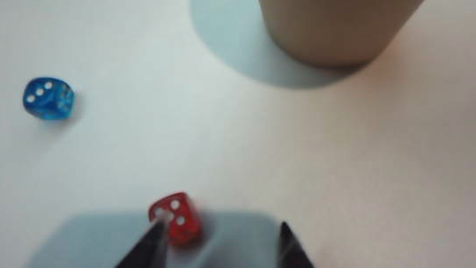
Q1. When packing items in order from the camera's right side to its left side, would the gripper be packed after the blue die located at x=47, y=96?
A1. No

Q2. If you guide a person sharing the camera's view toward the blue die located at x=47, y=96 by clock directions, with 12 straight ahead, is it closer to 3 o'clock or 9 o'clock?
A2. 9 o'clock

